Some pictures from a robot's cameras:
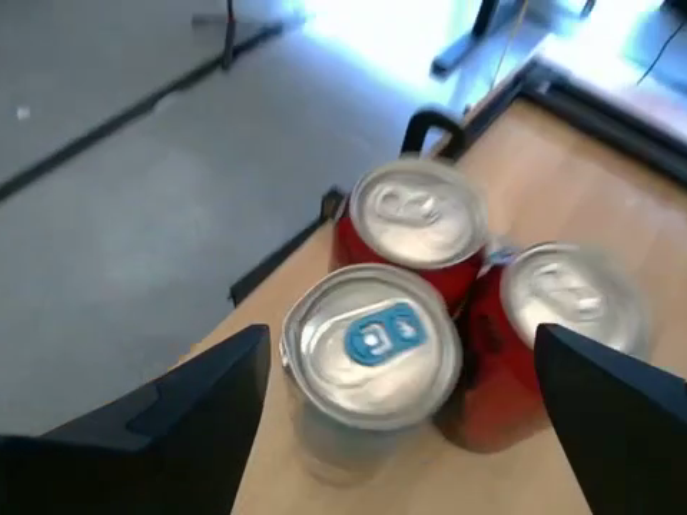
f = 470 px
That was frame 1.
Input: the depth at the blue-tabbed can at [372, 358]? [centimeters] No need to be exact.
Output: 13 cm.
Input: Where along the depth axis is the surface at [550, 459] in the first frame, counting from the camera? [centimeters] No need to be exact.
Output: 39 cm.
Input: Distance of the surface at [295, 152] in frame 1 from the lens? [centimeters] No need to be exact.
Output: 176 cm.
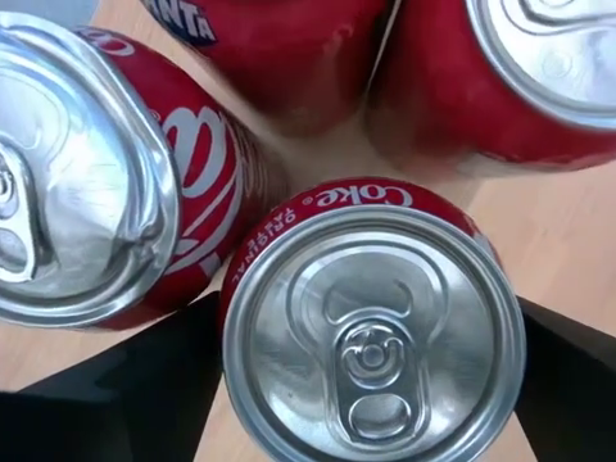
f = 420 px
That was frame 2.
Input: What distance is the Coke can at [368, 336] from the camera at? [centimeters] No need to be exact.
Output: 8 cm.
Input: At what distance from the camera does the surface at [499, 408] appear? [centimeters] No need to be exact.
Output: 8 cm.
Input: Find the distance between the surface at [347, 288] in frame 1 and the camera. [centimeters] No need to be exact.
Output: 15 cm.
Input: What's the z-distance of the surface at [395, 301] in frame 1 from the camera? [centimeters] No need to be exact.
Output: 15 cm.
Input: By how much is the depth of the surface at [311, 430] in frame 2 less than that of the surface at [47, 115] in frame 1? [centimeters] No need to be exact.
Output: 167 cm.
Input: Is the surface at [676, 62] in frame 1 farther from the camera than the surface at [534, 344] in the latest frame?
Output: Yes.
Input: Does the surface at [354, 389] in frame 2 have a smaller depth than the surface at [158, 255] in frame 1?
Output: Yes.
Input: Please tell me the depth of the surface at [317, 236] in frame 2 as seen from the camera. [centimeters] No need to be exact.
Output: 8 cm.
